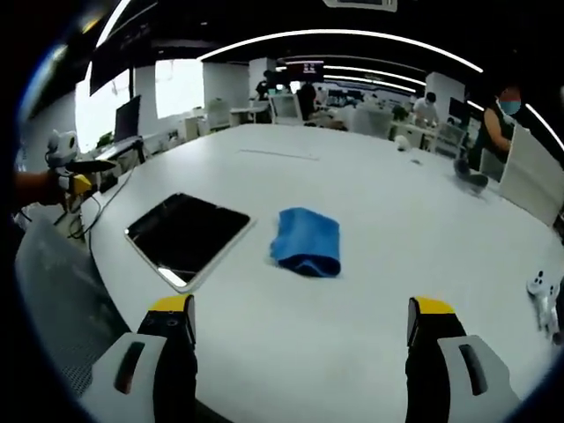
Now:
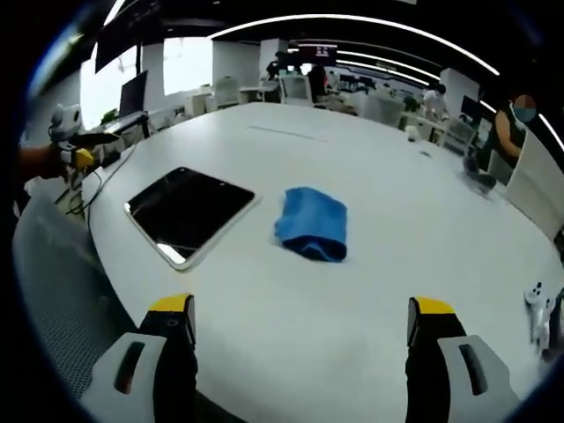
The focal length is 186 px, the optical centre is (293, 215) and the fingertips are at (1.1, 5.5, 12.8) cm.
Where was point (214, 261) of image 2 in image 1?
[214, 283]
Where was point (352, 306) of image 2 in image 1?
[348, 317]
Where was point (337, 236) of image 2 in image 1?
[331, 253]
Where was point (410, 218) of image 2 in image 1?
[402, 227]
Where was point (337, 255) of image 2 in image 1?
[331, 270]
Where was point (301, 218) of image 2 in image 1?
[295, 238]
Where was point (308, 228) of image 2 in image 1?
[302, 247]
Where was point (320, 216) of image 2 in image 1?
[313, 234]
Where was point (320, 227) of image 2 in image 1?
[313, 245]
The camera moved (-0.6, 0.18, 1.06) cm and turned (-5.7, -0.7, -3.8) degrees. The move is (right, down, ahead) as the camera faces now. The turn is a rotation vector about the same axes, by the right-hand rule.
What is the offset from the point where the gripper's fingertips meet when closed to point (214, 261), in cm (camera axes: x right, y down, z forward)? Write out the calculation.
Match in image 1: (214, 283)
Lens distortion: too large to triangulate
Depth: about 19.2 cm
Right of the camera: about -8.9 cm
Down from the camera: about 5.2 cm
From the fingertips = (right, down, depth) - fingertips = (-8.9, 5.2, 19.2) - (1.1, 5.5, 12.8) = (-10.0, -0.3, 6.4) cm
Between the fingers? no
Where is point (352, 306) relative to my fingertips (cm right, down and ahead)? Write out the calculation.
Match in image 1: (348, 317)
Lens distortion: noticeable, but triangulation still works here
Without the rotation = (348, 317) rotated by (5.7, 0.7, 3.8) degrees = (342, 298)
Parallax in x = 342 - 352 = -10 px
Pixels from centre = 342 - 293 = 49 px
Depth = (focal length * move right - pixels from centre * move ahead) / parallax = (186 * (-0.6) - 49 * 1.06) / (-10) = (-111.6 - 51.94) / (-10) = -163.54 / (-10) = 16.4 cm
Right of the camera: about 6.0 cm
Down from the camera: about 9.1 cm
From the fingertips = (right, down, depth) - fingertips = (6.0, 9.1, 16.4) - (1.1, 5.5, 12.8) = (4.9, 3.6, 3.6) cm
Between the fingers? no
